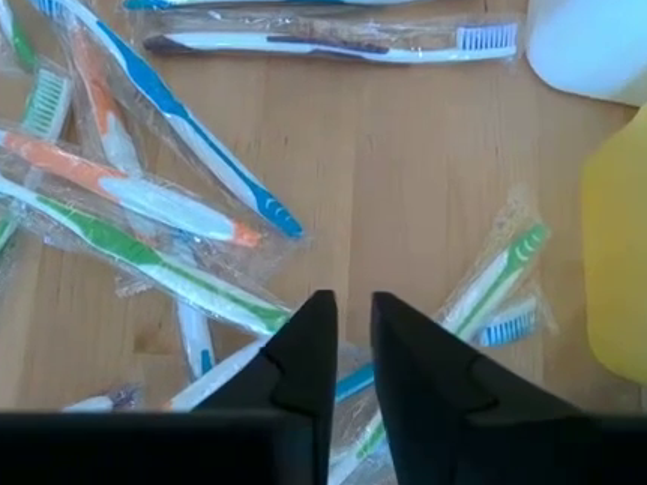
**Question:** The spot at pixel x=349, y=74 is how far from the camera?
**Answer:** 24.4 centimeters

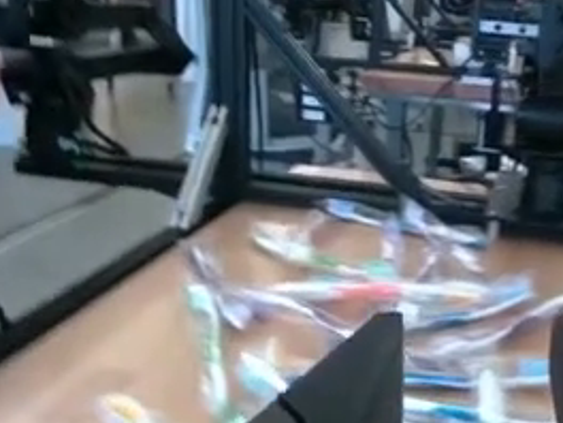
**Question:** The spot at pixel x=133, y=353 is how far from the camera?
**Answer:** 49.8 centimeters

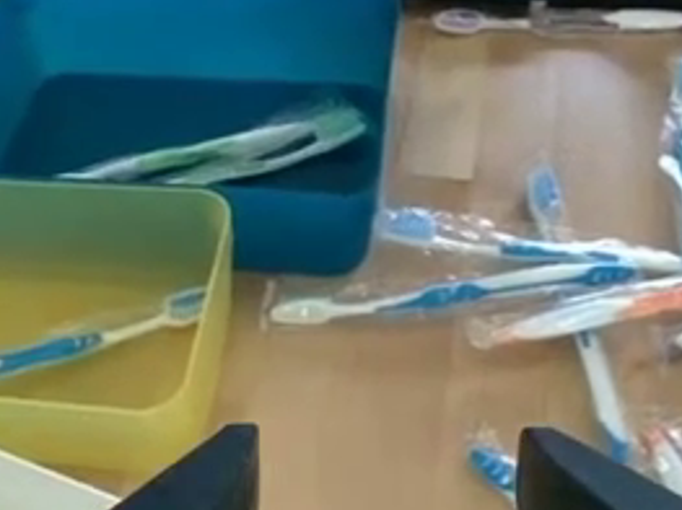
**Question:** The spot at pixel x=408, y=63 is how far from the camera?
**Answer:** 58.3 centimeters

